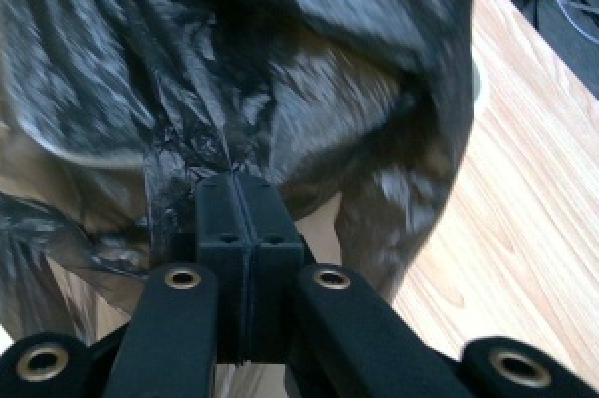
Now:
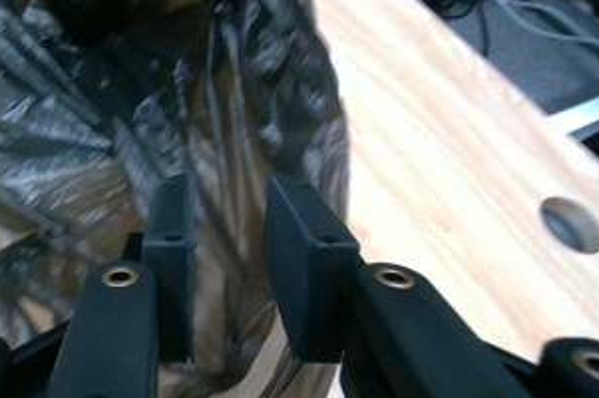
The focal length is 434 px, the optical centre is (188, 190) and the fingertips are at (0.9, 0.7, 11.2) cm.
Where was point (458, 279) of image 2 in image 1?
[518, 304]
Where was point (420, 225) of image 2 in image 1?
[483, 240]
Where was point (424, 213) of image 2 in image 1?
[487, 228]
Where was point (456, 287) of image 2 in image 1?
[516, 312]
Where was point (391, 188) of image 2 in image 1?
[458, 198]
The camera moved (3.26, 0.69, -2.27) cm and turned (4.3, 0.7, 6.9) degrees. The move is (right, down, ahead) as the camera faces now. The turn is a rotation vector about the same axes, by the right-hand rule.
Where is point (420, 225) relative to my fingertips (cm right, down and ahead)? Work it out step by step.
Match in image 1: (483, 240)
Lens distortion: small
Without the rotation = (483, 240) rotated by (-4.3, -0.7, -6.9) degrees = (484, 237)
Parallax in x = 484 - 420 = 64 px
Pixels from centre = 484 - 188 = 296 px
Depth = (focal length * move right - pixels from centre * move ahead) / parallax = (434 * 3.26 - 296 * (-2.27)) / 64 = (1414.84 - (-671.92)) / 64 = 2086.76 / 64 = 32.6 cm
Right of the camera: about 17.7 cm
Down from the camera: about 2.7 cm
Offset = (right, down, depth) - fingertips = (17.7, 2.7, 32.6) - (0.9, 0.7, 11.2) = (16.8, 2.0, 21.4) cm
Is that point where the fingertips would close? no
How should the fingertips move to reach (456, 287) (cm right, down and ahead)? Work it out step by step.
Match in image 1: (516, 312)
Lens distortion: small
Without the rotation = (516, 312) rotated by (-4.3, -0.7, -6.9) degrees = (529, 306)
Parallax in x = 529 - 456 = 73 px
Pixels from centre = 529 - 188 = 341 px
Depth = (focal length * move right - pixels from centre * move ahead) / parallax = (434 * 3.26 - 341 * (-2.27)) / 73 = (1414.84 - (-774.07)) / 73 = 2188.91 / 73 = 30.0 cm
Right of the camera: about 18.8 cm
Down from the camera: about 6.8 cm
Offset = (right, down, depth) - fingertips = (18.8, 6.8, 30.0) - (0.9, 0.7, 11.2) = (17.9, 6.1, 18.8) cm
Is that point where the fingertips would close? no
